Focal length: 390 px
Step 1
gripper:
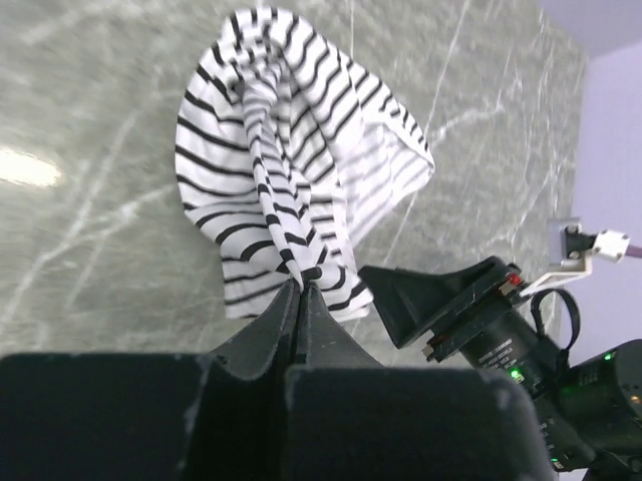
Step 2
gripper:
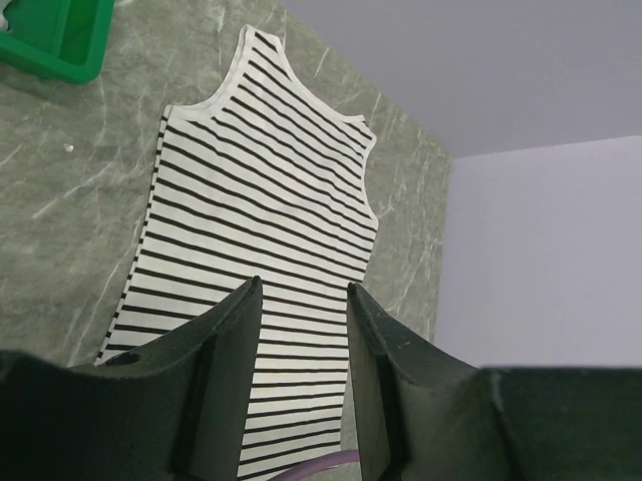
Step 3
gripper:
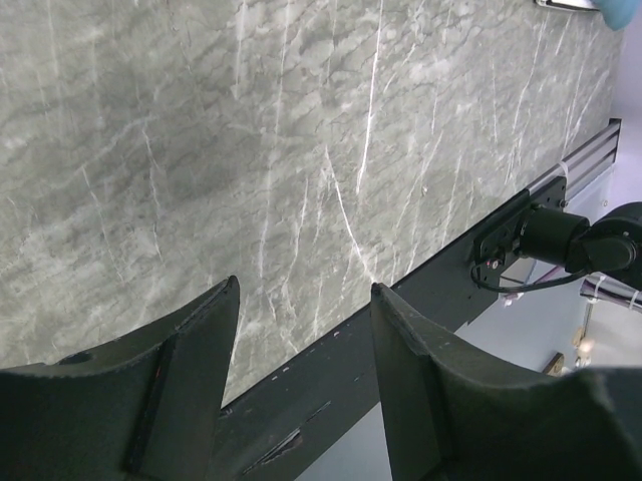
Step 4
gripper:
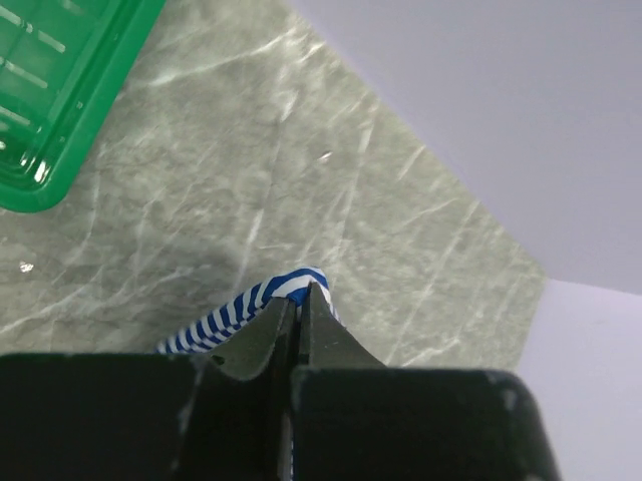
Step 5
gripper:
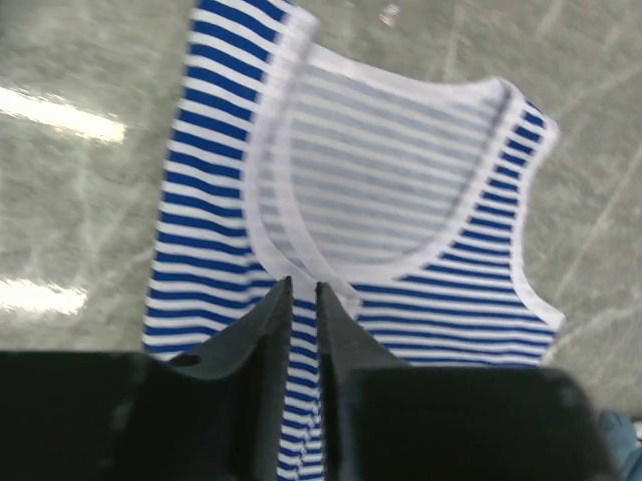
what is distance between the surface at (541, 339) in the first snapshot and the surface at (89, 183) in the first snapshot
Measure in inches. 13.9
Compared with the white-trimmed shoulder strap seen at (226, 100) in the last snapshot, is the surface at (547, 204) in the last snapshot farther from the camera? Yes.
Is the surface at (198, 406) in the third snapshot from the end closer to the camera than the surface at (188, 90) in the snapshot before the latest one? Yes.
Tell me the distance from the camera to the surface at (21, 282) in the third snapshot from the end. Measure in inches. 7.2
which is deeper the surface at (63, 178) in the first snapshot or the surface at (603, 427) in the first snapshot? surface at (63, 178) in the first snapshot
